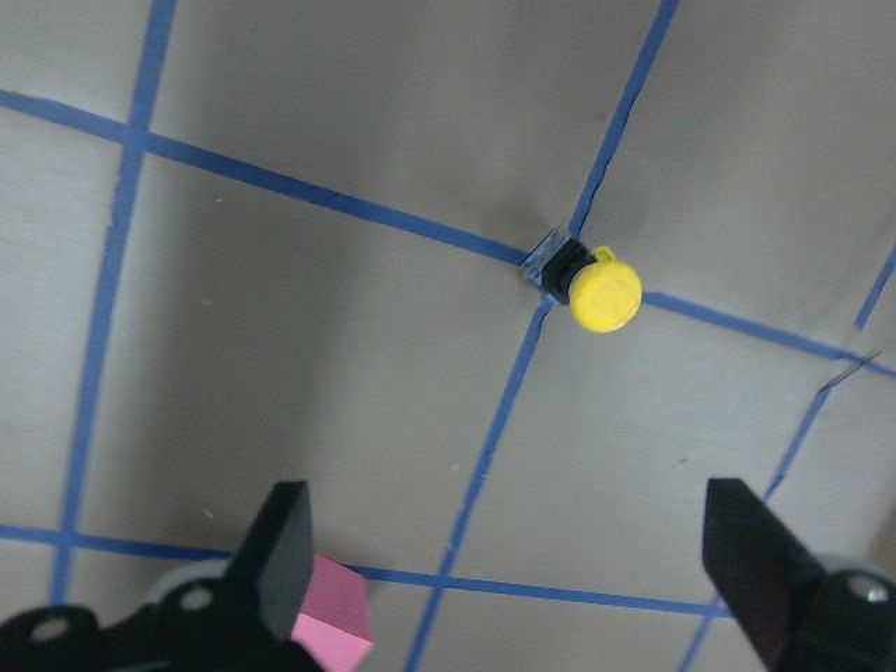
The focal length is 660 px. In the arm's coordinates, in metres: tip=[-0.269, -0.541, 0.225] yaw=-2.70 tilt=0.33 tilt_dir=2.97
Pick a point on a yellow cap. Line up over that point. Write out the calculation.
Yellow cap: at (605, 293)
Going straight down, the gripper lands at: (375, 251)
Gap right in the picture: about 0.102 m
Gap up in the picture: about -0.011 m
Picture right, in the arm's axes = (cos(yaw), sin(yaw)) = (cos(-2.70), sin(-2.70)) = (-0.904, -0.427)
Picture up, in the arm's axes = (-sin(yaw), cos(yaw)) = (0.427, -0.904)
Move = gap right * picture right + gap up * picture up = 0.102 * (-0.904, -0.427) + (-0.011) * (0.427, -0.904) = (-0.097, -0.034) m
New position = tip + move = (-0.269, -0.541) + (-0.097, -0.034) = (-0.366, -0.575) m
Length of the move = sqrt((-0.097)^2 + (-0.034)^2) = 0.103 m
Lined up before the move (within 0.02 m)? 0.103 >= 0.02, so no
